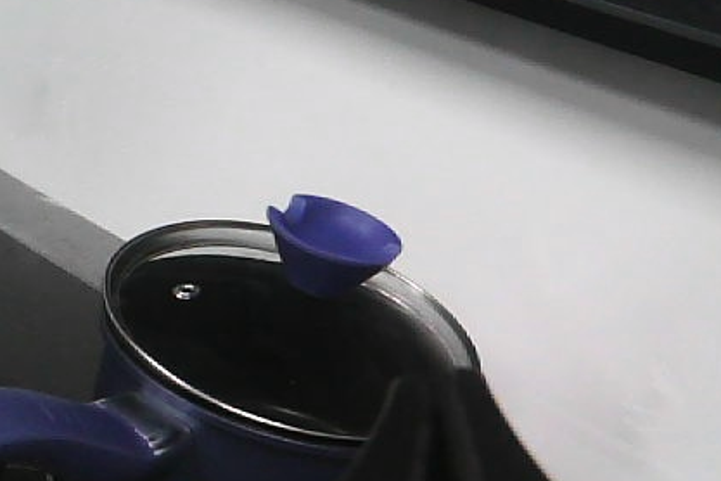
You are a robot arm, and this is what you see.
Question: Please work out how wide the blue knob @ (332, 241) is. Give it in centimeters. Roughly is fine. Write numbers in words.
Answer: five centimetres

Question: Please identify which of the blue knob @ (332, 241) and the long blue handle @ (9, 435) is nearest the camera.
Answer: the long blue handle

